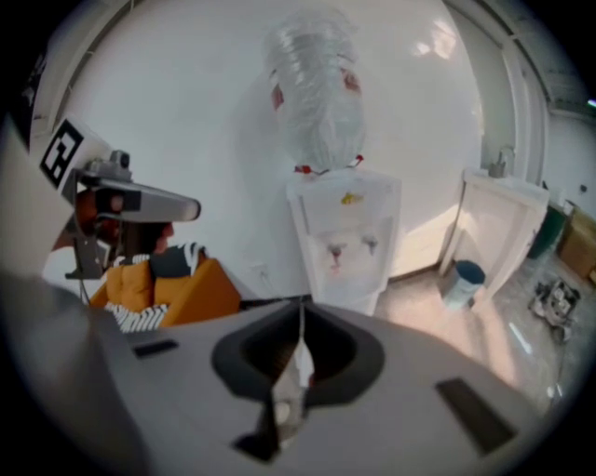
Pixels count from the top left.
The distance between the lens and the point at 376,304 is 83.3 centimeters.
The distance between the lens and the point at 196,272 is 61.5 centimeters.
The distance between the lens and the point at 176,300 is 45.3 centimeters.
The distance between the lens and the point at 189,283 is 55.1 centimeters.
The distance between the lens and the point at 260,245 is 71.2 centimeters.
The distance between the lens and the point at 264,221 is 64.6 centimeters.
